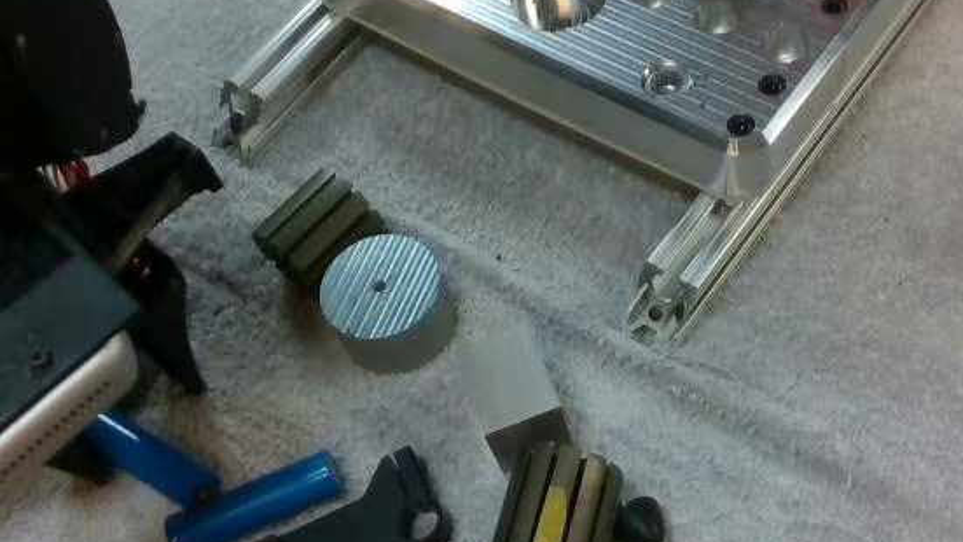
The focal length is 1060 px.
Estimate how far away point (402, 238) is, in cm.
43.1
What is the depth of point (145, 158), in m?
0.370
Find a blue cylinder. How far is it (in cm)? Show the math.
Location: (308, 481)
Endpoints: (170, 541), (336, 471)
Size in pixels = √((336 - 170)² + (541 - 471)²) = 180 px
Real size ≈ 6.6 cm
Distance = focal length · real size / size in pixels = 1060 · 6.6 / 180 = 38.9 cm
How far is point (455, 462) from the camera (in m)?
0.415
